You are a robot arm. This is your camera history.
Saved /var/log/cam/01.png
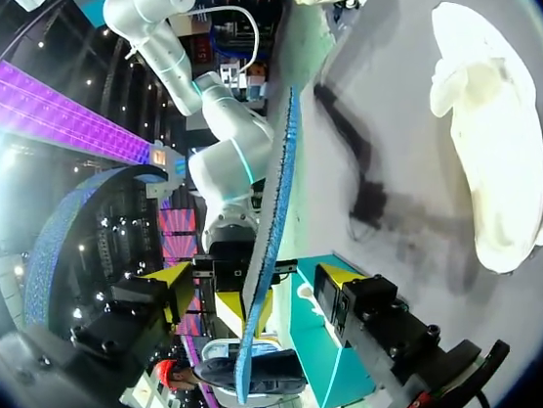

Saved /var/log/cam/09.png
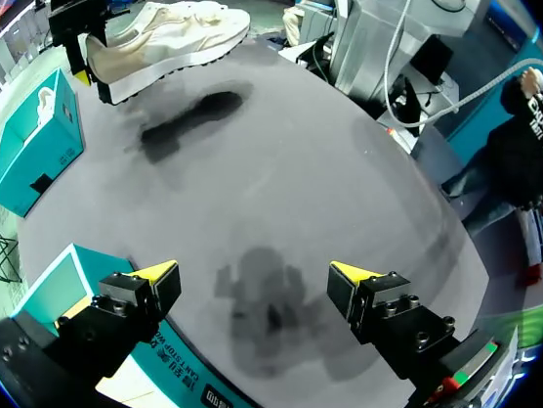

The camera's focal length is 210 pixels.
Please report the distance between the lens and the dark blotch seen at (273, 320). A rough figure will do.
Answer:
Around 28 cm
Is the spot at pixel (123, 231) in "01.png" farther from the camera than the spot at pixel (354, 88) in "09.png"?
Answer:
Yes
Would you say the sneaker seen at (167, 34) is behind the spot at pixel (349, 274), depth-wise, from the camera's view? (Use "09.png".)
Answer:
Yes
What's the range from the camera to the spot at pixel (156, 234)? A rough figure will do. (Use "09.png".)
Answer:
Around 31 cm
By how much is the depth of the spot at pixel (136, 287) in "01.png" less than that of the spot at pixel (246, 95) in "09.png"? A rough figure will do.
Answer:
37 cm
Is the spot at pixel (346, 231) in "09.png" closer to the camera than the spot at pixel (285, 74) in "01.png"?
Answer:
Yes
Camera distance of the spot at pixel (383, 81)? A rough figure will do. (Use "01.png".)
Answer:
Around 31 cm
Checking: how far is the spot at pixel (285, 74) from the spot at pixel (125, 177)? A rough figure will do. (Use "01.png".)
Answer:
Around 450 cm
